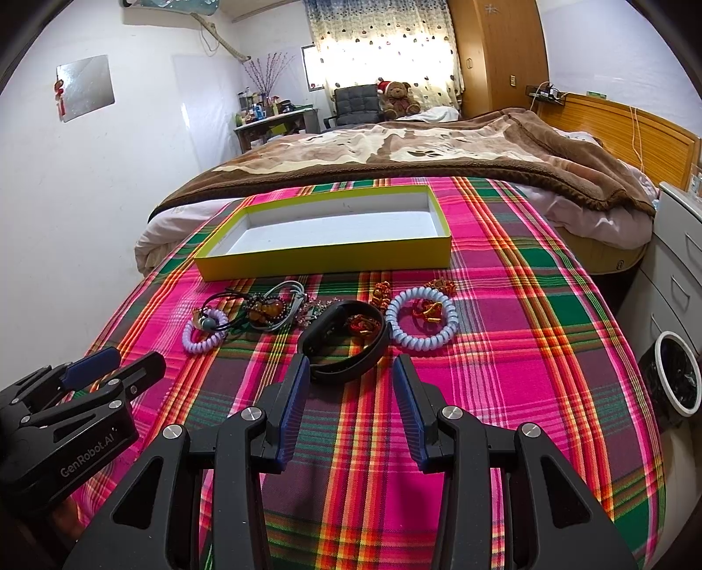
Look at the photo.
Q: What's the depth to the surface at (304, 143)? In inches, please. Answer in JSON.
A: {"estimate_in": 53.1}
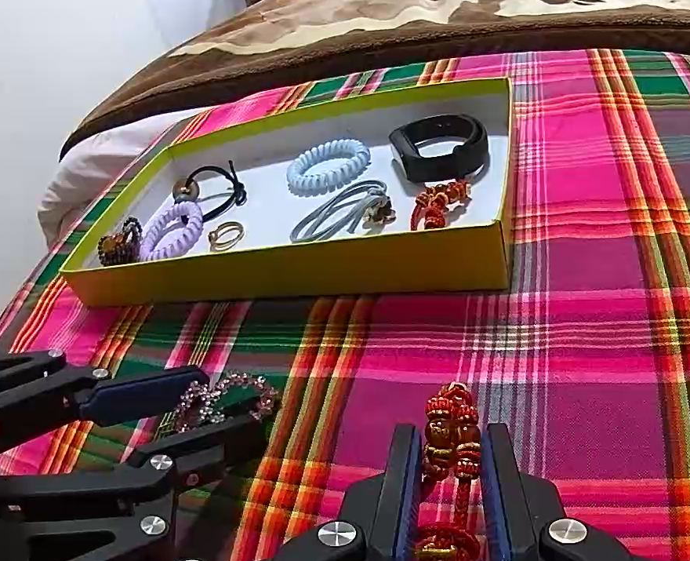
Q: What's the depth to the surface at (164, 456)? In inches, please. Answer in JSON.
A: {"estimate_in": 5.5}
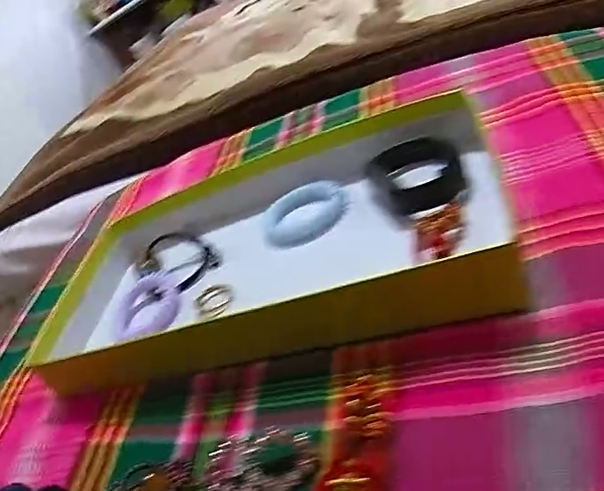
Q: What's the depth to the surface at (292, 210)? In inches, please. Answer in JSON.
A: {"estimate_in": 13.5}
